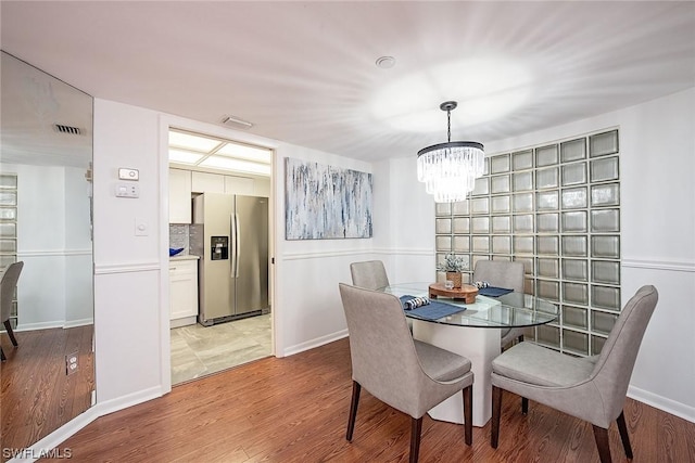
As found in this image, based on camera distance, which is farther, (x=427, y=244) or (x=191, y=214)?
(x=191, y=214)

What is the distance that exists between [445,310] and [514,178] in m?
1.76

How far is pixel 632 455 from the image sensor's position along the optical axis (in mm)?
1570

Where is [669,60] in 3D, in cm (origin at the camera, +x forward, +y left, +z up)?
(159, -178, 95)

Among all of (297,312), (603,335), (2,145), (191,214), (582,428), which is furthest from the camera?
(191,214)

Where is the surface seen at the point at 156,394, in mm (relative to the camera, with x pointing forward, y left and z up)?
(2191, 1453, -1242)

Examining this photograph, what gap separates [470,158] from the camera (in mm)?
1998

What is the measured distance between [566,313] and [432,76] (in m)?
2.34

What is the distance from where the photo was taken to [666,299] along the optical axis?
6.67 ft

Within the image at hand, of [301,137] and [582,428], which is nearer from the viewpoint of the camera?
[582,428]

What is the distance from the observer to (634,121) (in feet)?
7.11

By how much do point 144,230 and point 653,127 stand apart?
3.83m

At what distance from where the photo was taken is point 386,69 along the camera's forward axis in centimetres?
167

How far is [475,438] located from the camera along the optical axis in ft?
5.68

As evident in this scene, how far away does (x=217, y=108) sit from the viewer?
220 cm

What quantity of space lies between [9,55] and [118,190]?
851 mm

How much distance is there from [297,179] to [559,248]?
2.59 m

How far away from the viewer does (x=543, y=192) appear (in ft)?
8.75

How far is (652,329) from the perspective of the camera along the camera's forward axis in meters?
2.09

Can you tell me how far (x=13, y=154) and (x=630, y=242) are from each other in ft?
13.2

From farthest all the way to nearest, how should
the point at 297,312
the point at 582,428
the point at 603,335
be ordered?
the point at 297,312 > the point at 603,335 > the point at 582,428

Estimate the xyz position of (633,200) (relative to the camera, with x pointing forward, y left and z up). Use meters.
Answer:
(2.17, -2.16, 0.24)

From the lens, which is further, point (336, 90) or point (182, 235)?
point (182, 235)
